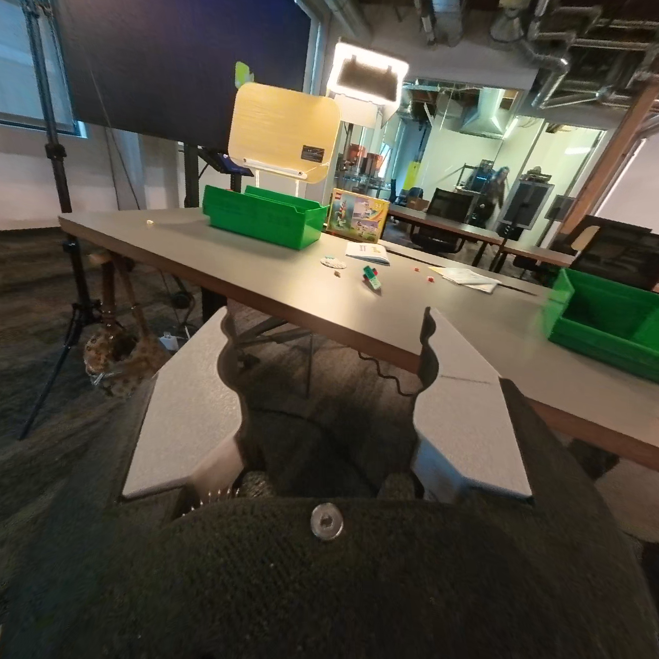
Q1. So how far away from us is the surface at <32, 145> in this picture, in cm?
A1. approximately 205.2 cm

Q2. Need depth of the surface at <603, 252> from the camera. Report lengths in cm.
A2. approximately 180.5 cm

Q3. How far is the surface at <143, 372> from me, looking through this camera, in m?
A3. approximately 0.745 m

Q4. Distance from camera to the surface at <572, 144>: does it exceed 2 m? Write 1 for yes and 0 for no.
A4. 1

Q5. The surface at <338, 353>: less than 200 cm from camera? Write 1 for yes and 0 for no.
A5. 1

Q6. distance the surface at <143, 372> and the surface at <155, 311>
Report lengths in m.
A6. approximately 1.122 m

